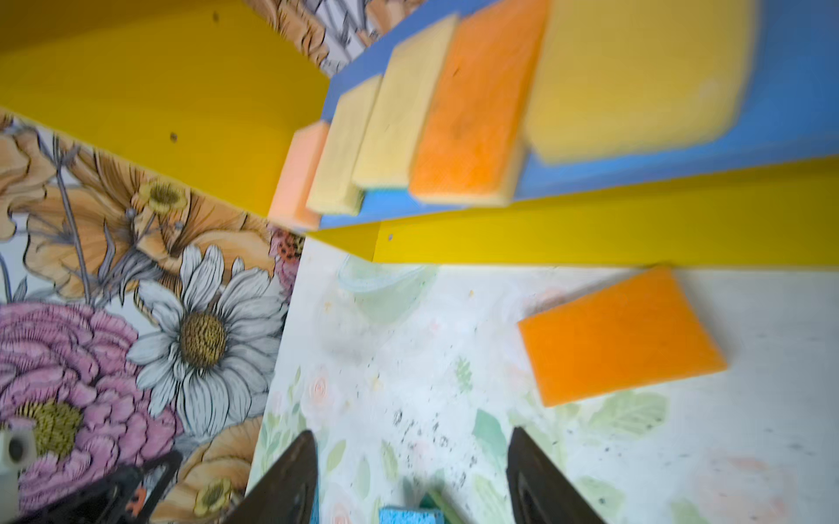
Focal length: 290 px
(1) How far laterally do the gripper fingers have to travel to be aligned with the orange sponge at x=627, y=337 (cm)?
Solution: right by 15.8
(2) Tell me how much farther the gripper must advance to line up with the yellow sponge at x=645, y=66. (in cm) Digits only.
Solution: 6.5
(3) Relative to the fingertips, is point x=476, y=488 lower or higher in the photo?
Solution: lower
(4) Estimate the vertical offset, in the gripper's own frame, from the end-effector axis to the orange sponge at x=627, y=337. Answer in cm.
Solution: down by 4.4
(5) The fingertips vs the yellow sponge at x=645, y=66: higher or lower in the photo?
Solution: lower
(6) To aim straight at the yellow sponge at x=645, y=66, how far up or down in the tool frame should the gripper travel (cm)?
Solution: up by 10.4
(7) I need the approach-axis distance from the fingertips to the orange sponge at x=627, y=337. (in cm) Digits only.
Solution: 10.8
